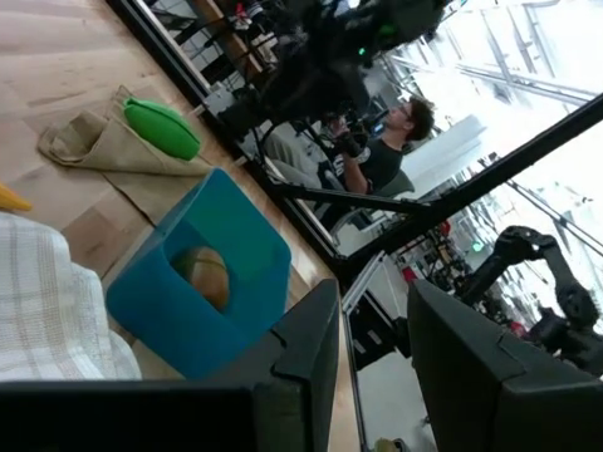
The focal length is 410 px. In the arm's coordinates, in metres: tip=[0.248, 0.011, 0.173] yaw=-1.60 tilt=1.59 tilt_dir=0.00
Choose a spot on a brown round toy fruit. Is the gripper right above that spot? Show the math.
Brown round toy fruit: at (199, 265)
Where the gripper would land: below the image
Error right in the image ~ -0.010 m
Error up in the image ~ 0.209 m
Image right, in the arm's axes = (cos(yaw), sin(yaw)) = (cos(-1.60), sin(-1.60)) = (-0.029, -1.000)
Image up, in the arm's axes = (-sin(yaw), cos(yaw)) = (1.000, -0.029)
Move = error right * image right + error up * image up = -0.010 * (-0.029, -1.000) + 0.209 * (1.000, -0.029) = (0.209, 0.004) m
Goal = tip + move = (0.248, 0.011) + (0.209, 0.004) = (0.457, 0.015) m
Length of the move = sqrt(0.209**2 + 0.004**2) = 0.209 m
Lined up (within 0.02 m)? 0.209 >= 0.02, so no
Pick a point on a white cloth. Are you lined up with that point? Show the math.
White cloth: at (23, 327)
Where the gripper would land: below the image
Error right in the image ~ -0.052 m
Error up in the image ~ 0.077 m
Image right, in the arm's axes = (cos(yaw), sin(yaw)) = (cos(-1.60), sin(-1.60)) = (-0.029, -1.000)
Image up, in the arm's axes = (-sin(yaw), cos(yaw)) = (1.000, -0.029)
Move = error right * image right + error up * image up = -0.052 * (-0.029, -1.000) + 0.077 * (1.000, -0.029) = (0.079, 0.050) m
Goal = tip + move = (0.248, 0.011) + (0.079, 0.050) = (0.327, 0.061) m
Length of the move = sqrt(0.079**2 + 0.050**2) = 0.093 m
Lined up (within 0.02 m)? 0.093 >= 0.02, so no
